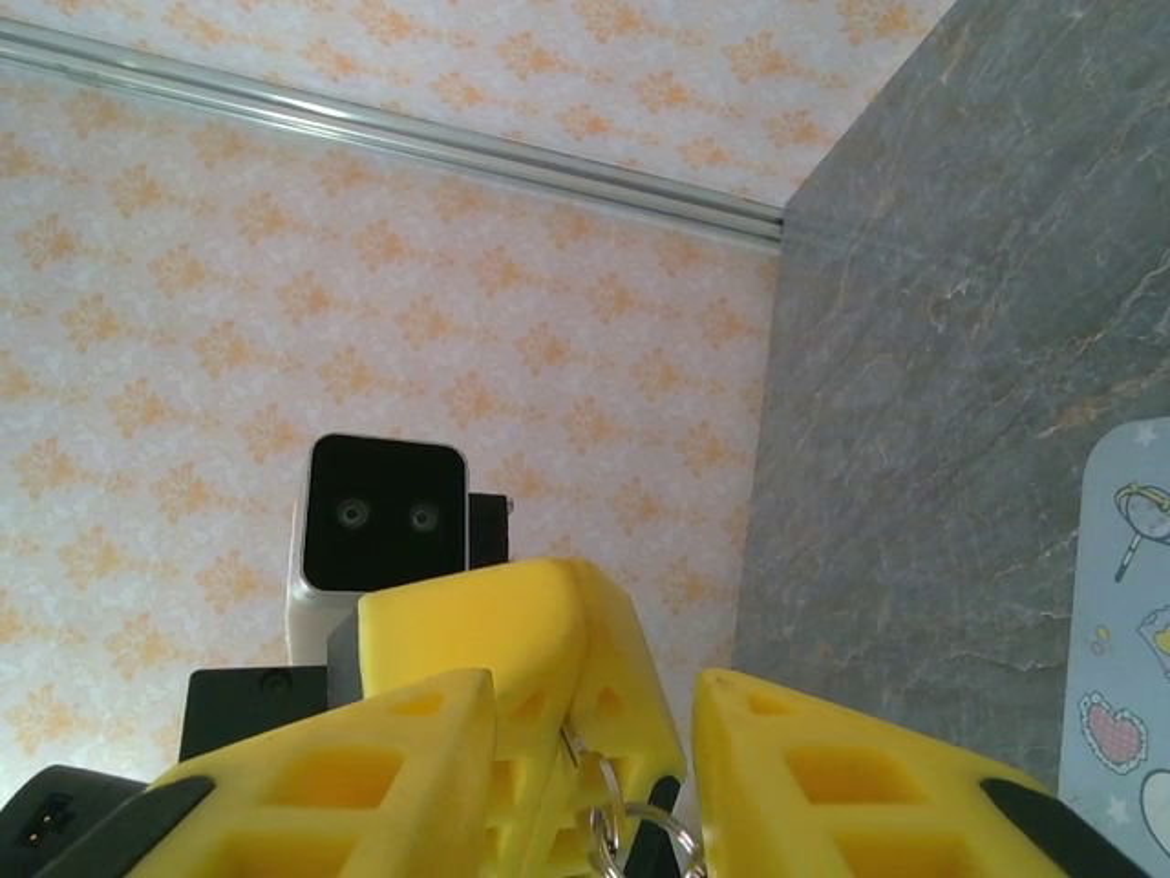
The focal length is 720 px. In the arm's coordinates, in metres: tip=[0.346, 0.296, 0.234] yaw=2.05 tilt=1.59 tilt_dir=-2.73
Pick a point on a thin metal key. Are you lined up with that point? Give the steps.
Thin metal key: at (571, 741)
Going straight down, the gripper lands at: (595, 702)
Gap right in the picture ≈ -0.011 m
Gap up in the picture ≈ 0.002 m
Picture right, in the arm's axes = (cos(yaw), sin(yaw)) = (cos(2.05), sin(2.05)) = (-0.461, 0.887)
Picture up, in the arm's axes = (-sin(yaw), cos(yaw)) = (-0.887, -0.461)
Move = gap right × picture right + gap up × picture up = -0.011 × (-0.461, 0.887) + 0.002 × (-0.887, -0.461) = (0.003, -0.011) m
Goal = tip + move = (0.346, 0.296) + (0.003, -0.011) = (0.349, 0.285) m
Distance to move = √(0.003² + (-0.011)²) = 0.011 m
Lined up (within 0.02 m)? 0.011 < 0.02, so yes
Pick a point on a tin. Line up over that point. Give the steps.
Tin: at (1125, 732)
Going straight down, the gripper lands at: (595, 702)
Gap right in the picture ≈ -0.033 m (as if seen from straight overhead; perspective puts the point's pixel right of the landing spot)
Gap up in the picture ≈ 0.059 m (as if seen from straight overhead; perspective puts the point's pixel below the landing spot)
Picture right, in the arm's axes = (cos(yaw), sin(yaw)) = (cos(2.05), sin(2.05)) = (-0.461, 0.887)
Picture up, in the arm's axes = (-sin(yaw), cos(yaw)) = (-0.887, -0.461)
Move = gap right × picture right + gap up × picture up = -0.033 × (-0.461, 0.887) + 0.059 × (-0.887, -0.461) = (-0.037, -0.056) m
Goal = tip + move = (0.346, 0.296) + (-0.037, -0.056) = (0.309, 0.240) m
Distance to move = √((-0.037)² + (-0.056)²) = 0.067 m
Lined up before the move (within 0.02 m)? 0.067 ≥ 0.02, so no
